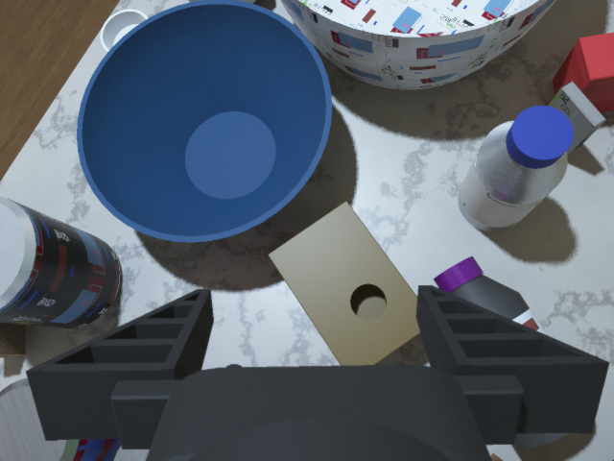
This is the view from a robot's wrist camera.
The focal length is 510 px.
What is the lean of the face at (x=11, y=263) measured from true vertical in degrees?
90°
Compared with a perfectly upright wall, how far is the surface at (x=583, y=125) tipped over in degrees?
0°
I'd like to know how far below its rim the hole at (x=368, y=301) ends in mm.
19 millimetres
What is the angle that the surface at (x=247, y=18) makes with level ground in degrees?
71°
